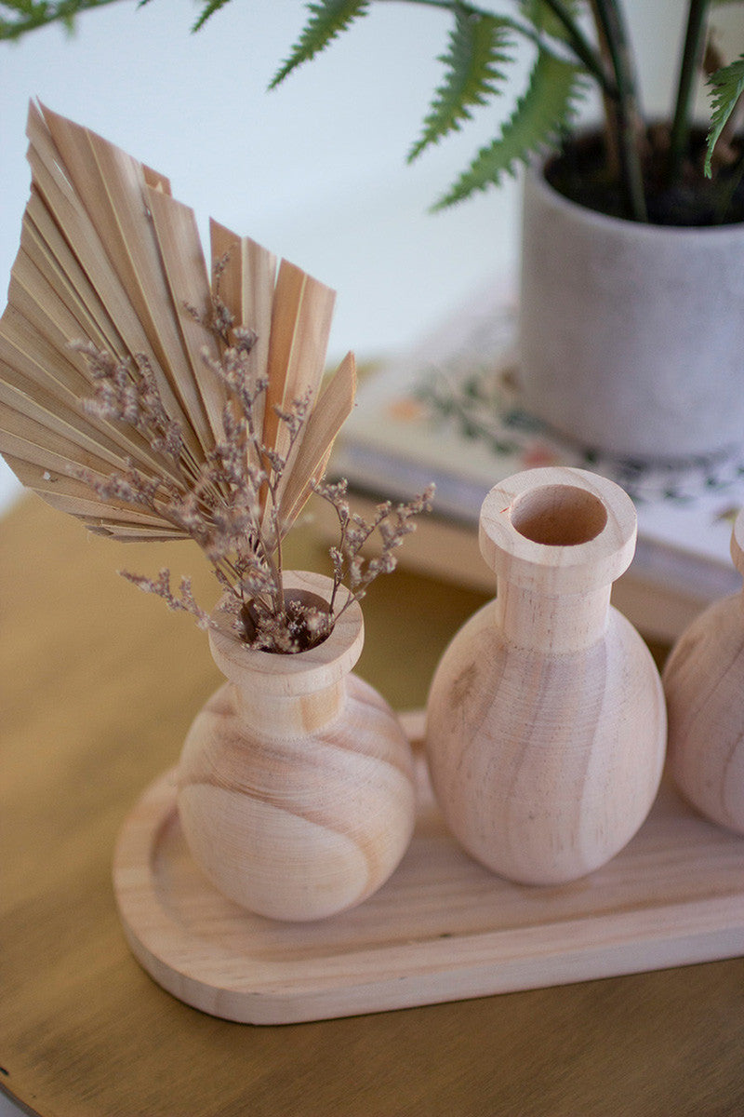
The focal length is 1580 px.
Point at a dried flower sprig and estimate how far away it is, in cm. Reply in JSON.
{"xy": [236, 498], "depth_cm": 41.9}
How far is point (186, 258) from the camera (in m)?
0.43
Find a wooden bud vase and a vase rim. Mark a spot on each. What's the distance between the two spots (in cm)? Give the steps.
Wooden bud vase: at (547, 689), depth ≈ 45.9 cm
Vase rim: at (558, 530), depth ≈ 46.7 cm
Difference across the image ≈ 4.7 cm
Depth difference = 46.7 − 45.9 = 0.8 cm
Total distance = √(difference across the image² + depth difference²) = √(4.7² + 0.8²) = 4.8 cm
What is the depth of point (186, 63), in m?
0.69
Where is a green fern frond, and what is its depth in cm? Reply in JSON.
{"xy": [524, 127], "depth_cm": 54.8}
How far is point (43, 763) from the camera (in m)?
0.58
